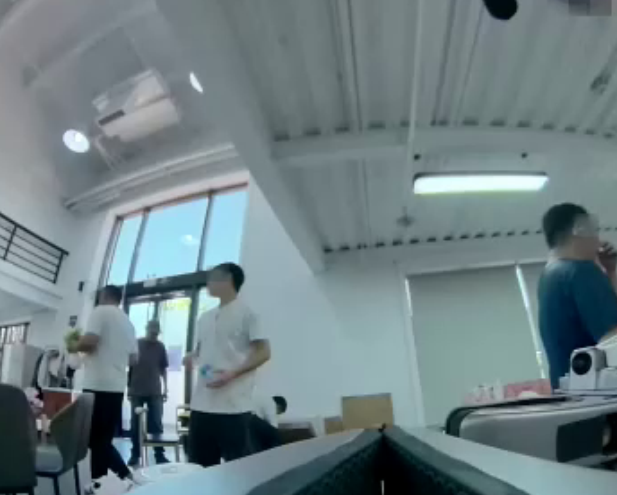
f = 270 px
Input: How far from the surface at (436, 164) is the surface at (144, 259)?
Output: 4.91 m
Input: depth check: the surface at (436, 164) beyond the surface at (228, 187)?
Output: No
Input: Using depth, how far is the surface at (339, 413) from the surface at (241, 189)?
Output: 3.98 m
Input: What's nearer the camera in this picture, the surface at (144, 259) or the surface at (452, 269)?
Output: The surface at (452, 269)
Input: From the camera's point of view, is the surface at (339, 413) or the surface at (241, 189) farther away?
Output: The surface at (241, 189)
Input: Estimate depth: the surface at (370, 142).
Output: 2.04 m
